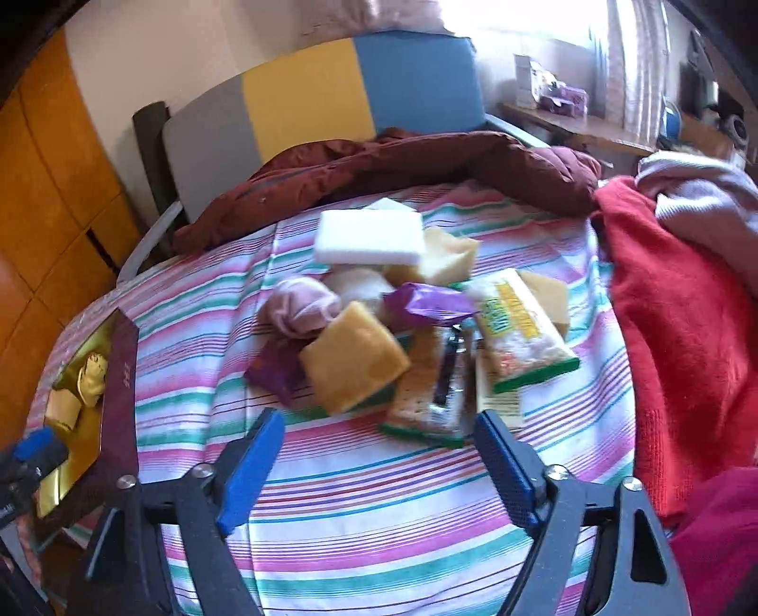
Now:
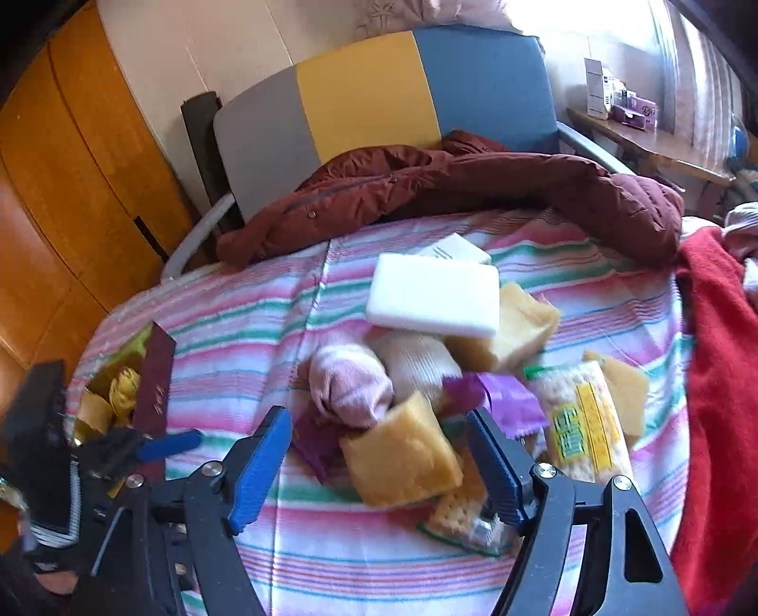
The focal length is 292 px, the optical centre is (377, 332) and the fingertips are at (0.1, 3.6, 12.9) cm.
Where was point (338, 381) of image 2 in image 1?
[295, 298]
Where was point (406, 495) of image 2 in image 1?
[363, 387]
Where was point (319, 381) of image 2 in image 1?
[278, 302]
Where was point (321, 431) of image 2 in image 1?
[282, 354]
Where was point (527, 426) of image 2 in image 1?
[456, 313]
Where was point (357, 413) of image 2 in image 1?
[313, 318]
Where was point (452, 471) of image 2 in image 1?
[399, 356]
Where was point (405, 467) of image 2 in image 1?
[358, 359]
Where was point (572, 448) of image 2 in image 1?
[500, 326]
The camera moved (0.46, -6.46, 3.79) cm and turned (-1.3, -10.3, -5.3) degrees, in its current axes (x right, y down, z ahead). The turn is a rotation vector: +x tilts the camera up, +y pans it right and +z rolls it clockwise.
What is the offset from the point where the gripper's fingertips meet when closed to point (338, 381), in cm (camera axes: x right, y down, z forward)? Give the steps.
Same point in image 1: (295, 298)
Lens distortion: small
Without the rotation = (295, 298) rotated by (1.3, 10.3, 5.3) degrees = (353, 288)
Parallax in y = 288 - 381 = -93 px
Pixels from centre = 288 - 332 = -44 px
Depth = (focal length * move down - pixels from centre * move ahead) / parallax = (292 * (-6.46) - (-44) * 3.79) / (-93) = (-1886.32 - (-166.76)) / (-93) = -1719.56 / (-93) = 18.5 cm
Right of the camera: about -2.6 cm
Down from the camera: about 3.2 cm
From the fingertips = (right, down, depth) - fingertips = (-2.6, 3.2, 18.5) - (0.1, 3.6, 12.9) = (-2.7, -0.4, 5.6) cm
Between the fingers? no
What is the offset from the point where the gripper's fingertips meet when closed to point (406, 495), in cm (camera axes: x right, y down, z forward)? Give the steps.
Same point in image 1: (363, 387)
Lens distortion: too large to triangulate
Depth: about 15.5 cm
Right of the camera: about 1.7 cm
Down from the camera: about 9.8 cm
From the fingertips = (right, down, depth) - fingertips = (1.7, 9.8, 15.5) - (0.1, 3.6, 12.9) = (1.6, 6.2, 2.6) cm
Between the fingers? no
